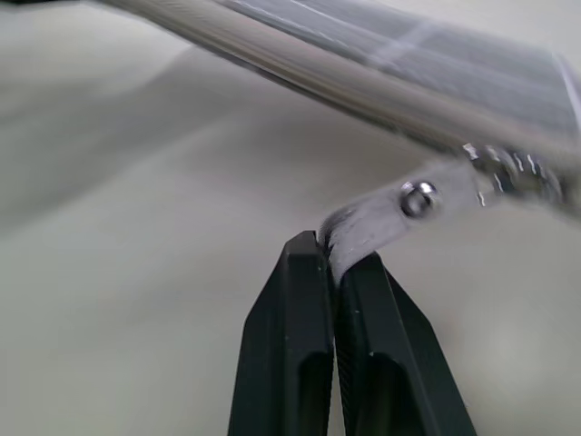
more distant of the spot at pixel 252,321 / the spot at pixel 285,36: spot at pixel 285,36
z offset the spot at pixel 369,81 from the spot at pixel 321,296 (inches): 1.0
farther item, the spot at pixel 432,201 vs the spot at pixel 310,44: spot at pixel 310,44
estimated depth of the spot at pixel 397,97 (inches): 3.5
